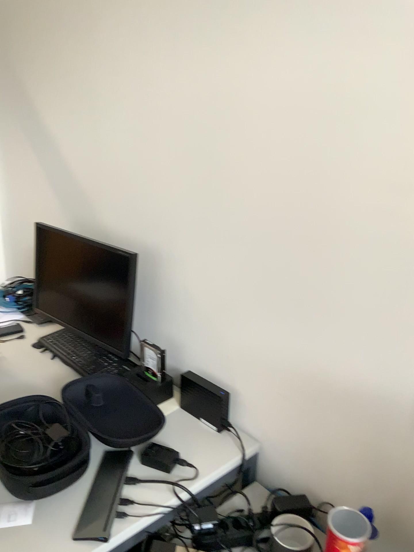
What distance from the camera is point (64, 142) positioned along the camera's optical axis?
186 centimetres

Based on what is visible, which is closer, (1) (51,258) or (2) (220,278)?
(2) (220,278)

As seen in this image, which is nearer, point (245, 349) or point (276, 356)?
point (276, 356)

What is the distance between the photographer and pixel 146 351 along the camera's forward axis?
4.99 feet

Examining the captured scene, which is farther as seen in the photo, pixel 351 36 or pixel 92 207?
pixel 92 207

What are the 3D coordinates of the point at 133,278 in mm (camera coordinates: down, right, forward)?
(29, -259, 1638)

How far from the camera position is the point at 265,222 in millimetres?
1151

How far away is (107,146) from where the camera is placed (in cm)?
163

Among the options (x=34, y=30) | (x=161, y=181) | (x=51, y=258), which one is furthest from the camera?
(x=34, y=30)

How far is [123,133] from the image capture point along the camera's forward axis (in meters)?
1.54

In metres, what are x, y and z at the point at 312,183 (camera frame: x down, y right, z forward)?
(-0.19, 0.24, 1.03)

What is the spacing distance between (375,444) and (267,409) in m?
0.32

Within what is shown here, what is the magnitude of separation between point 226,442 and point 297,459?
0.20m

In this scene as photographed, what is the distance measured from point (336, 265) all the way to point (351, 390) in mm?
291

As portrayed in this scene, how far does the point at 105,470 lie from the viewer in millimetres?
1160

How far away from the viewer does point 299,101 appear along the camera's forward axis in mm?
1010

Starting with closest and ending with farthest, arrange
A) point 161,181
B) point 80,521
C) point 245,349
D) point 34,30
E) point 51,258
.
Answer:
point 80,521
point 245,349
point 161,181
point 51,258
point 34,30

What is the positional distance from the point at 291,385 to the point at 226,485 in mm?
553

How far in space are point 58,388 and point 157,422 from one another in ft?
1.34

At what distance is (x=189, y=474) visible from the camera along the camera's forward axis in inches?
45.8

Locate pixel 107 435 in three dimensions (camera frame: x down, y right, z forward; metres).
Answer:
(0.46, -0.27, 1.26)

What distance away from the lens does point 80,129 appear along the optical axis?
68.9 inches

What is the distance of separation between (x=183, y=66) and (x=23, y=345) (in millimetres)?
1185
